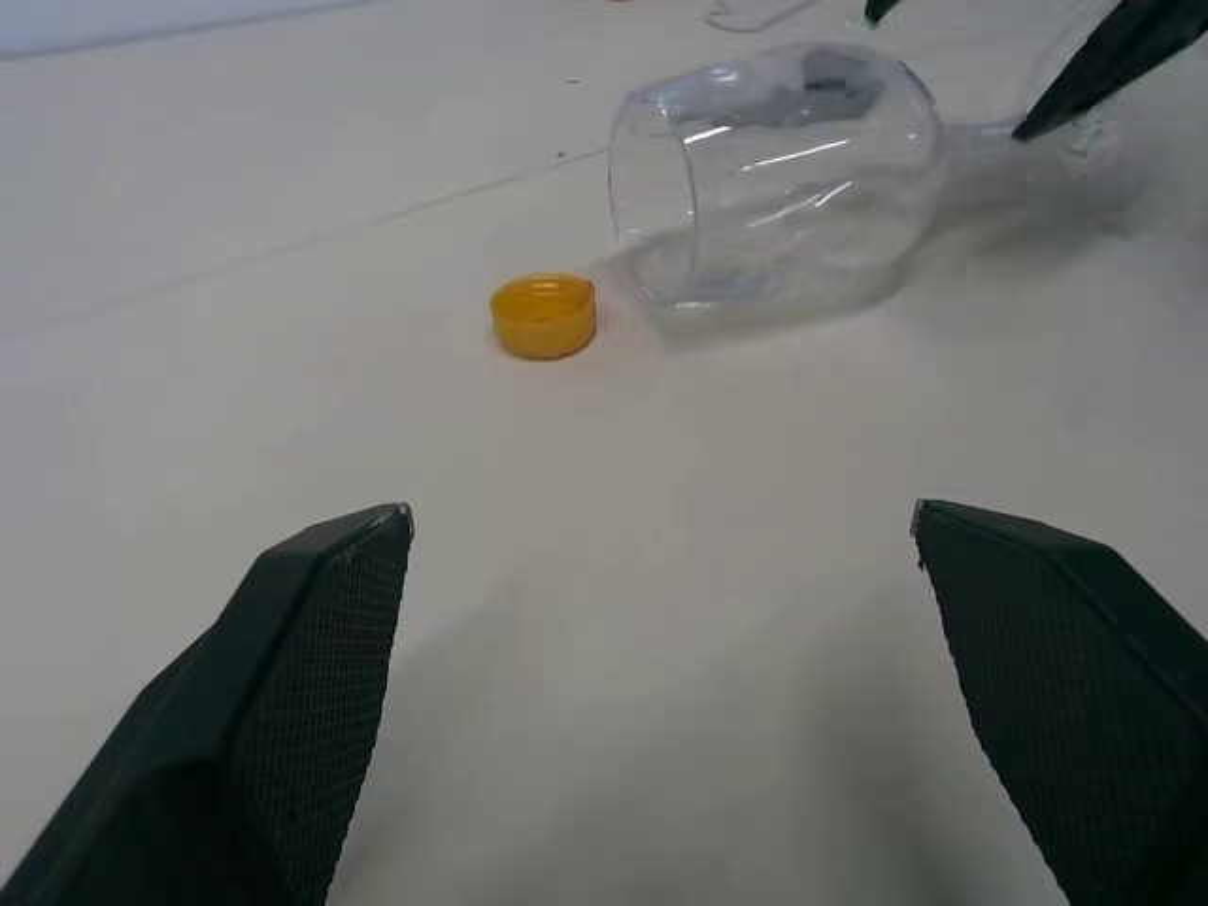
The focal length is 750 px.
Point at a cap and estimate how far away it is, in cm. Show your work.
Location: (544, 314)
Endpoints: (491, 316), (595, 316)
Span in pixels = 595 − 491 = 104 px
True span ≈ 2.9 cm
Distance from the camera = focal length × true span / span in pixels = 750 × 2.9 / 104 = 20.9 cm
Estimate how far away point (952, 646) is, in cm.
9.2
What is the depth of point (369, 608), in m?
0.085
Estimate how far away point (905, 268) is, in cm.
24.2
